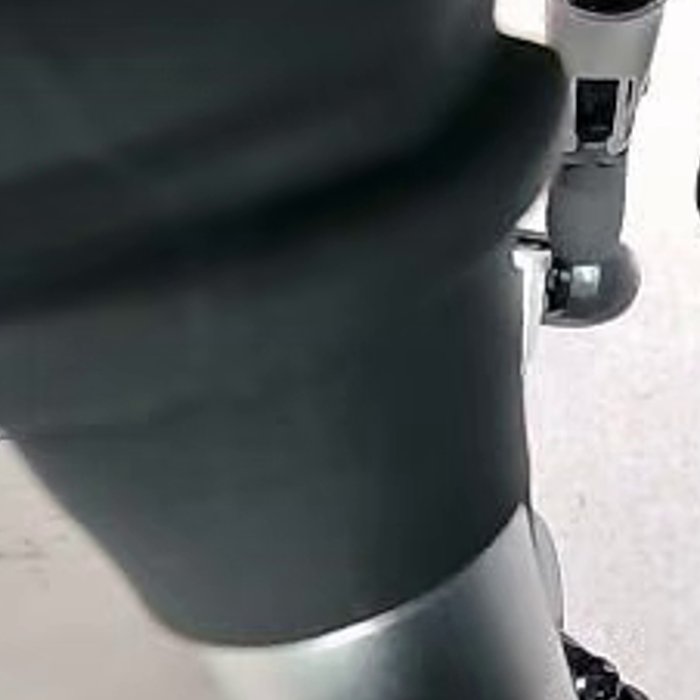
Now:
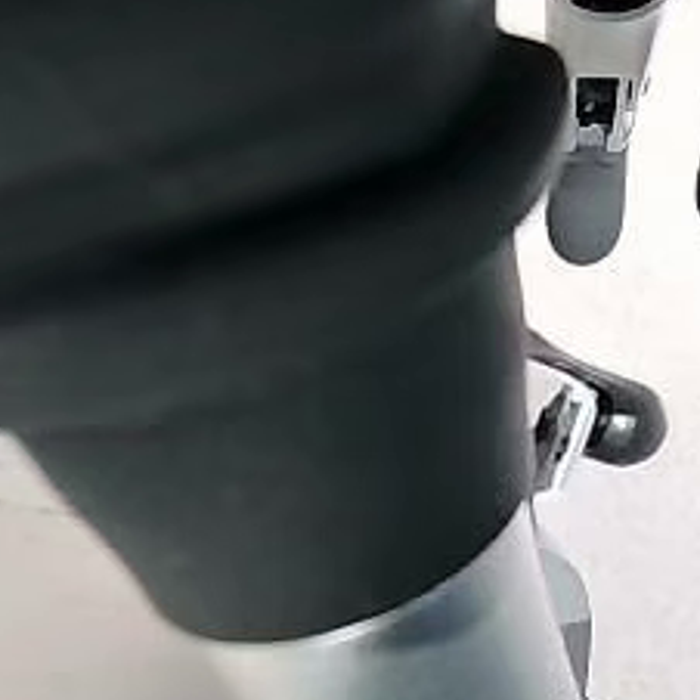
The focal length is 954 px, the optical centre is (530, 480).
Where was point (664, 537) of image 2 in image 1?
[669, 396]
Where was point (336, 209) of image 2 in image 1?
on the gripper
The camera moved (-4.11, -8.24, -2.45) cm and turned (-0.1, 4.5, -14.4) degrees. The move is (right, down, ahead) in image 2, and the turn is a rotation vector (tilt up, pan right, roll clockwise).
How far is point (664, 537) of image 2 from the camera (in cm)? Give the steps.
Match in image 1: (669, 396)
Lens distortion: small
With the camera's turn undone = (669, 396) rotated by (0.1, -4.5, 14.4) degrees = (611, 423)
Parallax in y = 423 − 537 = -114 px
Pixels from centre = 423 − 480 = -57 px
Depth = (focal length × move down − pixels from centre × move ahead) ÷ parallax = (954 × (-8.24) − (-57) × (-2.45)) ÷ (-114) = (-7860.96 − 139.65) ÷ (-114) = -8000.61 ÷ (-114) = 70.2 cm
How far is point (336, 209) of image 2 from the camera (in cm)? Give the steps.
Match in image 1: it moves with the camera, so can't triangulate
Depth ≈ 4.0 cm
